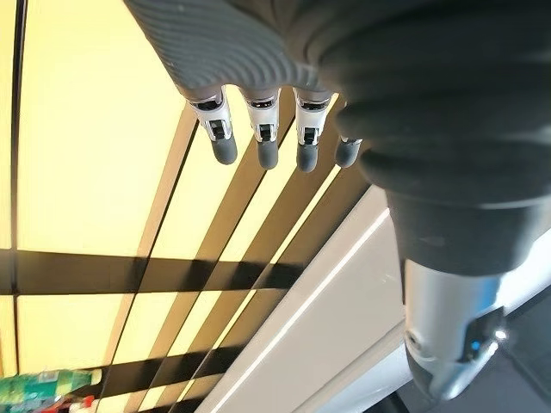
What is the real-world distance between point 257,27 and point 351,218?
86.3 cm

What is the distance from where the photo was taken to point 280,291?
1142 millimetres

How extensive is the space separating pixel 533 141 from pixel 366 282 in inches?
31.64

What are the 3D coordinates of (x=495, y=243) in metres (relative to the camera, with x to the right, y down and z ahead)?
(0.049, 0.005, 0.061)

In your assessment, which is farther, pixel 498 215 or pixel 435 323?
pixel 435 323

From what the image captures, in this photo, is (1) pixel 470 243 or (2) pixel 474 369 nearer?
(1) pixel 470 243

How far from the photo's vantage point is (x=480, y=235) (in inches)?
2.42

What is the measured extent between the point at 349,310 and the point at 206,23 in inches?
33.74

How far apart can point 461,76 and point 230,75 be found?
2.80 inches

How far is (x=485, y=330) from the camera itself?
78mm

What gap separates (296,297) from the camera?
105.3cm

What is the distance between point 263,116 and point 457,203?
121 mm

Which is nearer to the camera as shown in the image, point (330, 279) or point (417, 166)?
point (417, 166)

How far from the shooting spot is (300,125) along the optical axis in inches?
6.37

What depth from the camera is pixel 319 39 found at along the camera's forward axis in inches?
2.43

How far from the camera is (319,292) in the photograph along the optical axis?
0.957m

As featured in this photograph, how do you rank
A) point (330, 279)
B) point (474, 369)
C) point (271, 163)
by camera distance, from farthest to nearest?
1. point (330, 279)
2. point (271, 163)
3. point (474, 369)

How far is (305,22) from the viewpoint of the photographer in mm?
61

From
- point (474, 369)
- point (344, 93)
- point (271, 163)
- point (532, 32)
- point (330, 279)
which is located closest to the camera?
point (532, 32)

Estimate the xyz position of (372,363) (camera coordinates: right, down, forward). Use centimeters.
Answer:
(24.8, 38.8, 73.9)

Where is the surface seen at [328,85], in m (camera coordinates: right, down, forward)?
(0.012, -0.036, 0.072)

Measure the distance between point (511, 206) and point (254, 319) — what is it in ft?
4.098

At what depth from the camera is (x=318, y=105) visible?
145 millimetres
